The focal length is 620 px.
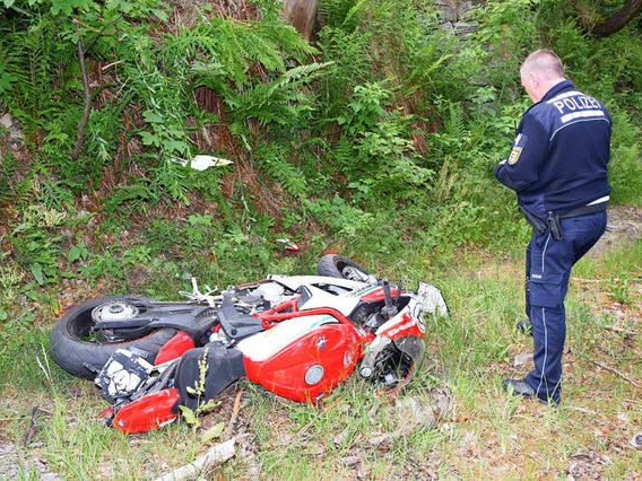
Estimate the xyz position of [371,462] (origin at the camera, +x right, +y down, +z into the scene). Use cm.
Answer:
(30, 133, 374)

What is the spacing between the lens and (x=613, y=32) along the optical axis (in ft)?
38.7

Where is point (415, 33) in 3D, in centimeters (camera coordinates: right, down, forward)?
(132, -290, 872)

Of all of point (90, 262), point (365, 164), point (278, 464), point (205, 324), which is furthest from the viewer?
point (365, 164)

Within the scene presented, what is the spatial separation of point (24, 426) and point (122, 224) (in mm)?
2343

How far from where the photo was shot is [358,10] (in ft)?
26.2

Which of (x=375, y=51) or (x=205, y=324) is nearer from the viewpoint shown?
(x=205, y=324)

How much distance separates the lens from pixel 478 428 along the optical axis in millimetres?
4115

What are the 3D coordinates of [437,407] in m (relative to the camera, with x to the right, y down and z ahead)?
(0.80, 1.14, 4.28)

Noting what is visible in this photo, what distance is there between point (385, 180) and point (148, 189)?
2852mm

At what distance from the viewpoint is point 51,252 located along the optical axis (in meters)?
5.34

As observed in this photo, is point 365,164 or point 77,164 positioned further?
point 365,164

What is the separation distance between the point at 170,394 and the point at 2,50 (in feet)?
11.3

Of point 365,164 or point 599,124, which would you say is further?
point 365,164

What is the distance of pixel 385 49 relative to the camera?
8.55 meters

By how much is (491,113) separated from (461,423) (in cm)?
573

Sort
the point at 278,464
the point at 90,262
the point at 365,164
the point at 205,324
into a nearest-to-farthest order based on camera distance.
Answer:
the point at 278,464, the point at 205,324, the point at 90,262, the point at 365,164

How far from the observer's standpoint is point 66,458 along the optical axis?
11.7 feet

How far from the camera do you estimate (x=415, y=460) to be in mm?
3810

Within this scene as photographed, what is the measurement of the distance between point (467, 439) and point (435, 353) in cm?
103

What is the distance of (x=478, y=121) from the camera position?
866cm

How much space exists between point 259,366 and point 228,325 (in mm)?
429

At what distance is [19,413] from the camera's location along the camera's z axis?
406cm
